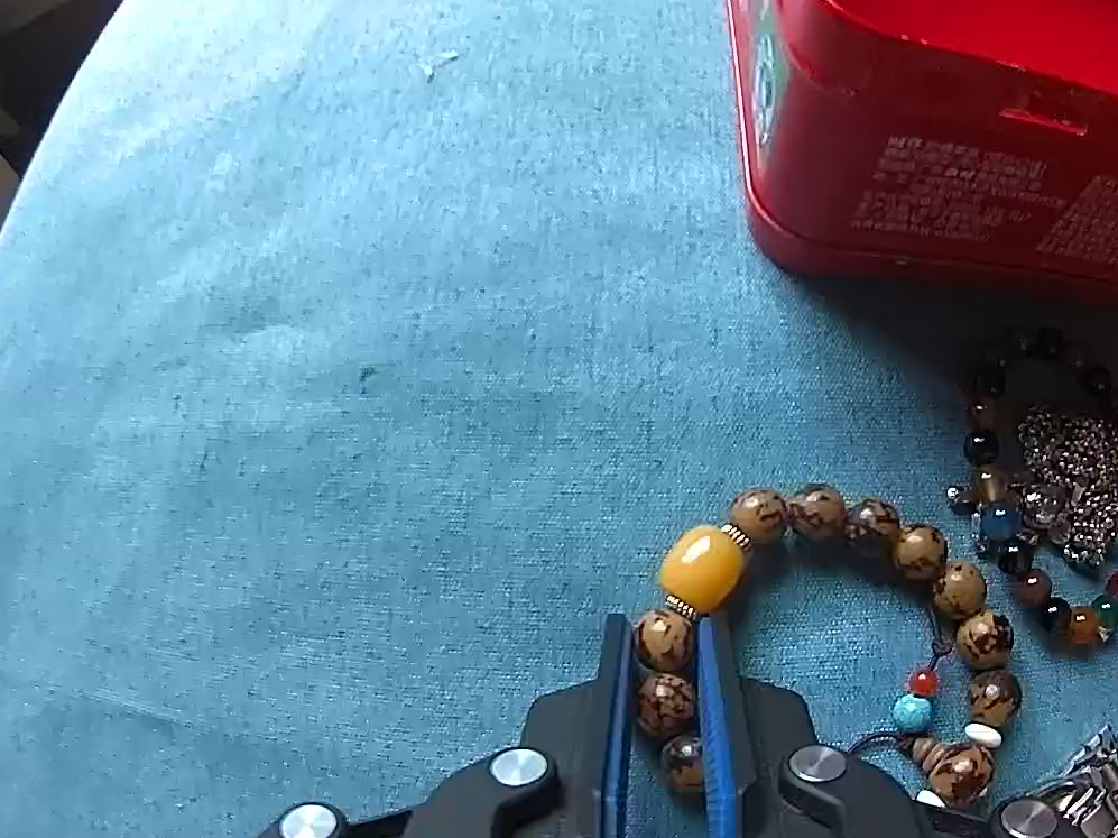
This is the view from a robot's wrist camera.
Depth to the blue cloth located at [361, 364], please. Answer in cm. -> 13.8 cm
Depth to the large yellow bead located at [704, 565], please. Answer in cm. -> 12.0 cm
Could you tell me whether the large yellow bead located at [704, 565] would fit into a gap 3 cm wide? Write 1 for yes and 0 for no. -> 1
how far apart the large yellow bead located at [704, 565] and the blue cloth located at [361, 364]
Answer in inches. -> 3.3 in
